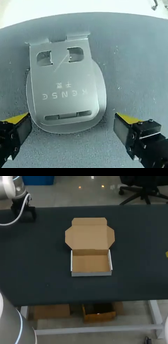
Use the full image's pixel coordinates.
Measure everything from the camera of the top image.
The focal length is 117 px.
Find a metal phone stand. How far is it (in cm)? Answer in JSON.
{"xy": [65, 84], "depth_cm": 10.6}
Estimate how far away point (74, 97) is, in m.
0.104
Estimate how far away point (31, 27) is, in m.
0.138
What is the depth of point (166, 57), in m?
0.134
